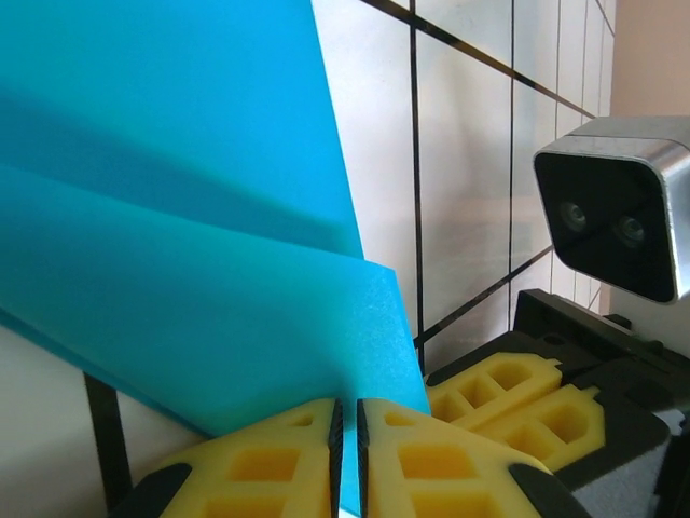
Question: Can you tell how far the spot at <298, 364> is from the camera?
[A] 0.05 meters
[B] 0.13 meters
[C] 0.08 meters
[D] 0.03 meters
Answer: C

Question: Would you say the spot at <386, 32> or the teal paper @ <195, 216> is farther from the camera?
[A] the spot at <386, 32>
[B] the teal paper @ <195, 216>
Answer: A

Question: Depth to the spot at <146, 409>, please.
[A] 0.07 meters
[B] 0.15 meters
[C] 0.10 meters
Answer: A

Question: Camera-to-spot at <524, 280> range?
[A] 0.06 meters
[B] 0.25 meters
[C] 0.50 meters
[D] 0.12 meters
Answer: B

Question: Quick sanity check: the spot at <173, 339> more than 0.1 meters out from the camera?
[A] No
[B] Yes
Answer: A

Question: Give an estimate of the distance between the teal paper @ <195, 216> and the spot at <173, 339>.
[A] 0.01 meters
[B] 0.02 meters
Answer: B

